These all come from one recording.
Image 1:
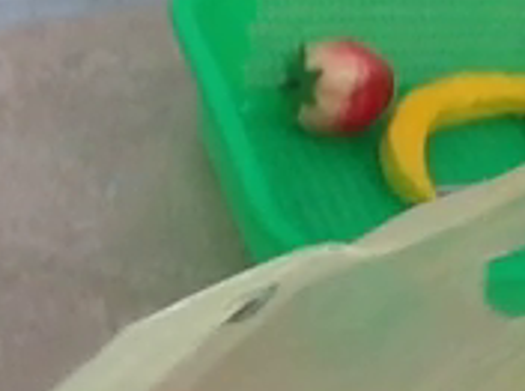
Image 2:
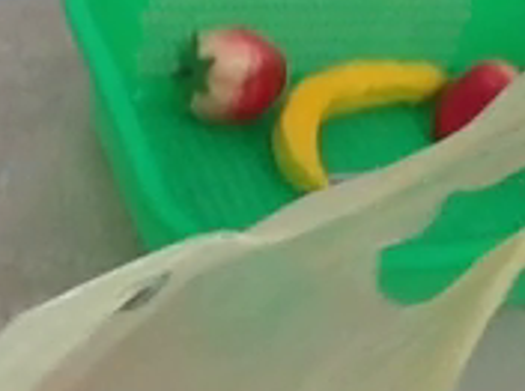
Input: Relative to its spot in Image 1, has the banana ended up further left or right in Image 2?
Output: left
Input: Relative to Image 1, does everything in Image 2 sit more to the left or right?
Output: left
